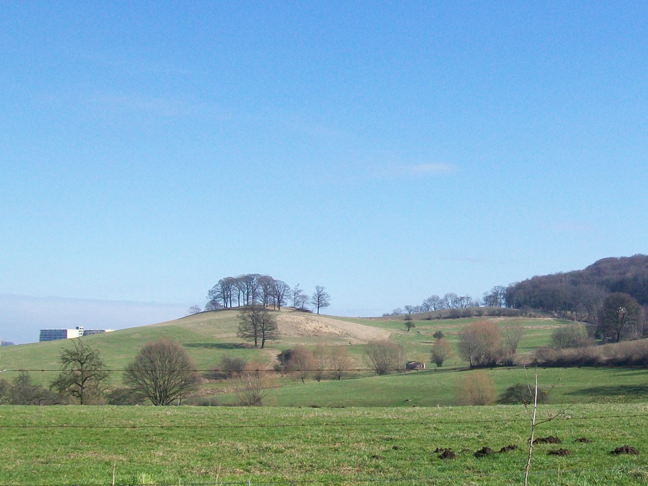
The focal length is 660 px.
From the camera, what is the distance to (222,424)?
859 inches

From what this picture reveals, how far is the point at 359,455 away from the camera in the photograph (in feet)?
47.9

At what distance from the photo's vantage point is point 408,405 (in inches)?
2056

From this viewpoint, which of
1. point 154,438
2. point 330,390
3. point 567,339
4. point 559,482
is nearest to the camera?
point 559,482

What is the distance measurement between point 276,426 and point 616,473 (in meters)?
11.4

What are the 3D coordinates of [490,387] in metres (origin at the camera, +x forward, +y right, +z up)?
(56.17, 14.49, -12.58)

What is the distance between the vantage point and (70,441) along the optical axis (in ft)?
59.2

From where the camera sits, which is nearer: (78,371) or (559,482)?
(559,482)

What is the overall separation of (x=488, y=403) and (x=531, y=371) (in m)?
5.24

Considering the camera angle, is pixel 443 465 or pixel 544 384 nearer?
pixel 443 465

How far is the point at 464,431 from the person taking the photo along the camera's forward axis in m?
19.0

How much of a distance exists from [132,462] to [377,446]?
564cm

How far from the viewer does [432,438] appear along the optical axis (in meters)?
17.5

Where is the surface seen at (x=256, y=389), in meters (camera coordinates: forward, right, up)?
(54.33, -5.39, -11.96)

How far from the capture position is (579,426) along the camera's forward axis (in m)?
19.9

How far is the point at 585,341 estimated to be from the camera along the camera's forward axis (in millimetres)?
73255

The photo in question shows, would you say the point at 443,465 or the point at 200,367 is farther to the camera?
the point at 200,367

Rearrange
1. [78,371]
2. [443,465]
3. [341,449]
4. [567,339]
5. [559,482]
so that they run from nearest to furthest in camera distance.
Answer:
[559,482]
[443,465]
[341,449]
[78,371]
[567,339]

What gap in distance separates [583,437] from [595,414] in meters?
7.63

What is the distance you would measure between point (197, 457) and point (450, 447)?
5886 mm

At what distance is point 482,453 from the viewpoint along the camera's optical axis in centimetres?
1439

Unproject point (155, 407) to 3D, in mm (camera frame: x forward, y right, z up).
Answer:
(33373, -8230, -8166)

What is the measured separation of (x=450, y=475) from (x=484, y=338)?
65845 millimetres
